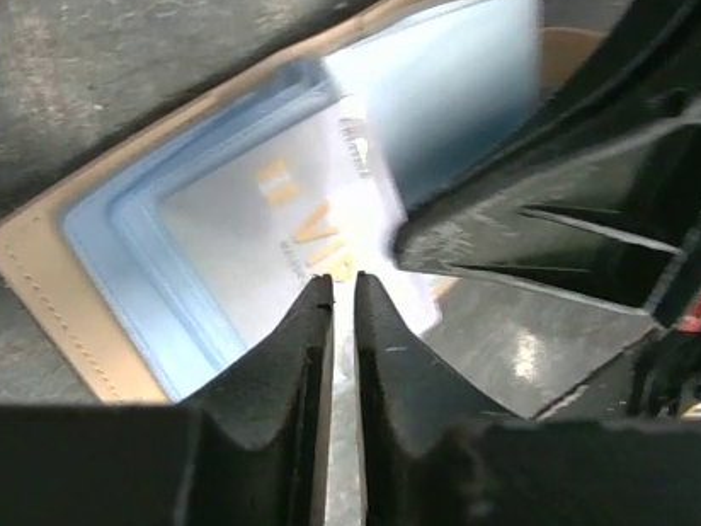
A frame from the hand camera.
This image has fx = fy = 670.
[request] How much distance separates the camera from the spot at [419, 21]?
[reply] Roughly 0.173 metres
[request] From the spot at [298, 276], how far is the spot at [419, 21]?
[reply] Roughly 0.075 metres
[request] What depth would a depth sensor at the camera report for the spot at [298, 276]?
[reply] Roughly 0.177 metres
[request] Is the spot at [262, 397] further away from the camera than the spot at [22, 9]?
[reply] No
